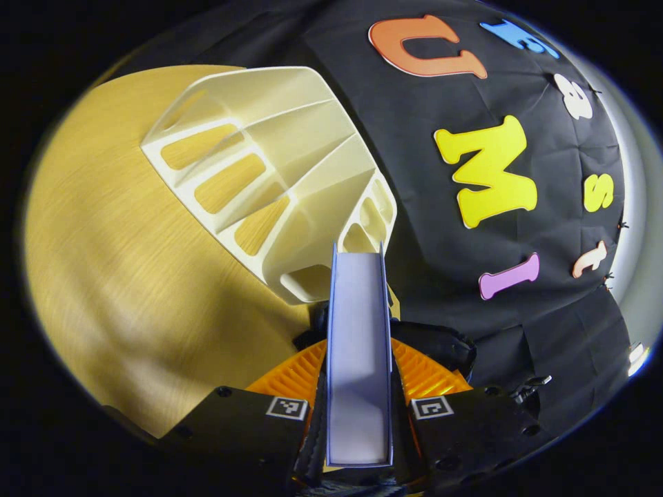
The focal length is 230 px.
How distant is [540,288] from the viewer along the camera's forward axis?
1.858ft

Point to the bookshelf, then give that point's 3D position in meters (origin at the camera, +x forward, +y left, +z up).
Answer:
[273, 166], at (0.370, 0.111, 0.172)

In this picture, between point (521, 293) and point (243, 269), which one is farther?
point (521, 293)

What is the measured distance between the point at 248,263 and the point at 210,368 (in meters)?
0.165

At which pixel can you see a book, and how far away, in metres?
(358, 345), 0.105 metres

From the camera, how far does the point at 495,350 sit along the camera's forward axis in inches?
25.50

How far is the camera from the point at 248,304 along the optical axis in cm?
26.7

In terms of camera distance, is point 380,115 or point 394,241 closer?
point 380,115

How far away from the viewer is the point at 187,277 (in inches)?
8.12

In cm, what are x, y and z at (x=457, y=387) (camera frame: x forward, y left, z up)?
(6.6, -5.3, -7.1)

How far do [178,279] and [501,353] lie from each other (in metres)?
1.123

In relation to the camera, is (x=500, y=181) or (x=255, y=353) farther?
(x=500, y=181)

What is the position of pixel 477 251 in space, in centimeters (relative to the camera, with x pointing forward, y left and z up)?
(63.1, -50.0, -1.1)

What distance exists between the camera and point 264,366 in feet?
0.795

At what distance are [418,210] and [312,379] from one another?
23.59 inches

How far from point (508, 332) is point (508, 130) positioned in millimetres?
875

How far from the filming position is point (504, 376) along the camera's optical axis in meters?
0.632

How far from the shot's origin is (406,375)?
8.5cm

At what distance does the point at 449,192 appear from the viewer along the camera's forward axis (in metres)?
0.533
